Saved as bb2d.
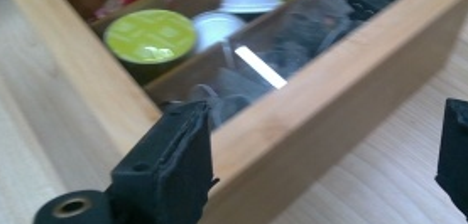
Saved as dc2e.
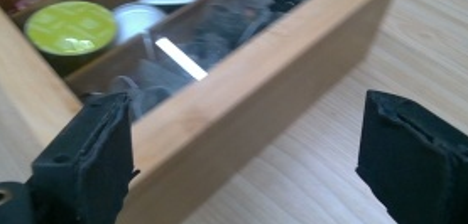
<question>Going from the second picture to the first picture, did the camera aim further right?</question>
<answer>No.</answer>
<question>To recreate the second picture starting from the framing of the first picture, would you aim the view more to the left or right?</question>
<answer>Right.</answer>
